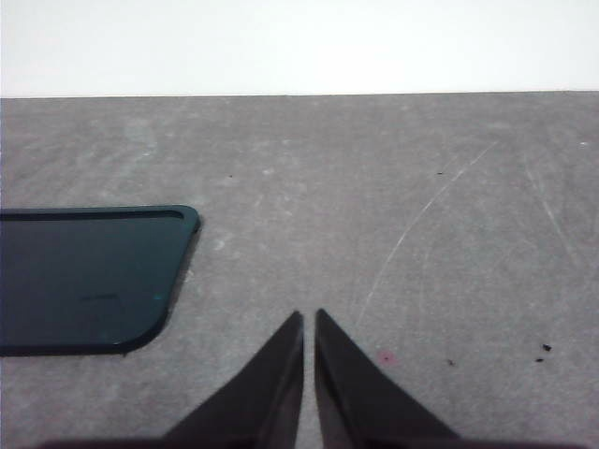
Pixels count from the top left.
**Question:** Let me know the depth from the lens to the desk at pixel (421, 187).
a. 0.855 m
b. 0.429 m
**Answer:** b

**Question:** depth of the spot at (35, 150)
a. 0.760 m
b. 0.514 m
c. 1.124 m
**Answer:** b

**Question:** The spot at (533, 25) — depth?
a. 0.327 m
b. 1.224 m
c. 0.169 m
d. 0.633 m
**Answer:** d

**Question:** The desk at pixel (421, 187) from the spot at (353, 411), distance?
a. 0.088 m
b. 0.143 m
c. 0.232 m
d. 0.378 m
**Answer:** d

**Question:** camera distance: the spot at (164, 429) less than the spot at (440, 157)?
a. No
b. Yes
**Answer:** b

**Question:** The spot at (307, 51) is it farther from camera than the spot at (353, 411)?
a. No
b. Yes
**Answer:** b

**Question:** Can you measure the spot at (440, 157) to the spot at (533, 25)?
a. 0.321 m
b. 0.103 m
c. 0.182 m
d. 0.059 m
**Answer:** a

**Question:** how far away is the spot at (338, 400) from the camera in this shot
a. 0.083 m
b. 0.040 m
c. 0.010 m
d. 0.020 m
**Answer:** a

